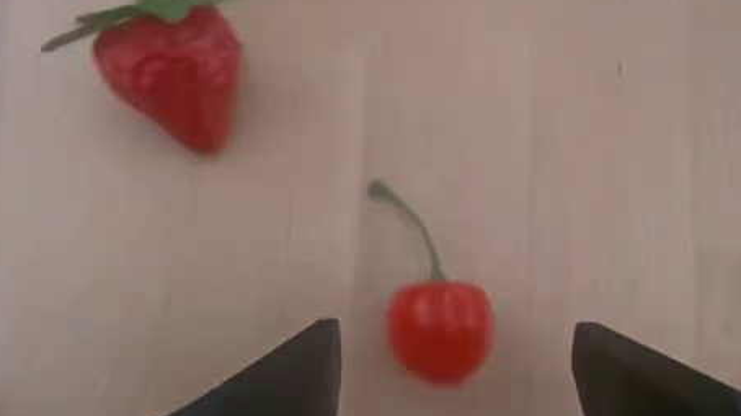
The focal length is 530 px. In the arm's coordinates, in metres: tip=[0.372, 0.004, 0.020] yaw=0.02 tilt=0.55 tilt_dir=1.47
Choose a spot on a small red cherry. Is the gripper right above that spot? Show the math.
Small red cherry: at (441, 328)
Spot straight below the gripper: (448, 359)
Gap right in the image ≈ -0.001 m
Gap up in the image ≈ 0.007 m
Image right, in the arm's axes = (cos(yaw), sin(yaw)) = (cos(0.02), sin(0.02)) = (1.000, 0.020)
Image up, in the arm's axes = (-sin(yaw), cos(yaw)) = (-0.020, 1.000)
Move = gap right × image right + gap up × image up = -0.001 × (1.000, 0.020) + 0.007 × (-0.020, 1.000) = (-0.001, 0.007) m
Goal = tip + move = (0.372, 0.004) + (-0.001, 0.007) = (0.371, 0.011) m
Length of the move = √((-0.001)² + 0.007²) = 0.007 m
Lined up (within 0.02 m)? 0.007 < 0.02, so yes
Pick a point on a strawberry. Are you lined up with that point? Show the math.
Strawberry: at (177, 69)
Spot straight below the gripper: (448, 359)
Gap right in the image ≈ -0.061 m
Gap up in the image ≈ 0.063 m
Image right, in the arm's axes = (cos(yaw), sin(yaw)) = (cos(0.02), sin(0.02)) = (1.000, 0.020)
Image up, in the arm's axes = (-sin(yaw), cos(yaw)) = (-0.020, 1.000)
Move = gap right × image right + gap up × image up = -0.061 × (1.000, 0.020) + 0.063 × (-0.020, 1.000) = (-0.062, 0.062) m
Goal = tip + move = (0.372, 0.004) + (-0.062, 0.062) = (0.310, 0.066) m
Length of the move = √((-0.062)² + 0.062²) = 0.088 m
Lined up (within 0.02 m)? 0.088 ≥ 0.02, so no
